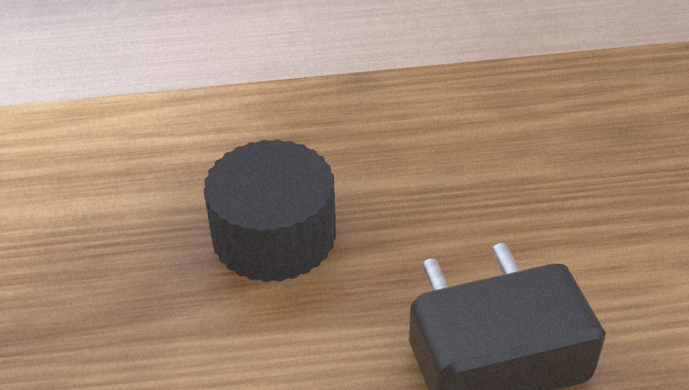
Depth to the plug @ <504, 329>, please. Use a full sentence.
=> Relative to the camera, the plug @ <504, 329> sits at a depth of 218 mm.
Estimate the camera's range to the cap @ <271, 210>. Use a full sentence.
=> The distance from the camera to the cap @ <271, 210> is 248 mm.
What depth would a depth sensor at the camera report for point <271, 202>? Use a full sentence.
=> Looking through the camera, point <271, 202> is about 249 mm away.
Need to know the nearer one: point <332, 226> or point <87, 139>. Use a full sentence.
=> Of point <332, 226> and point <87, 139>, the lower depth value goes to point <332, 226>.
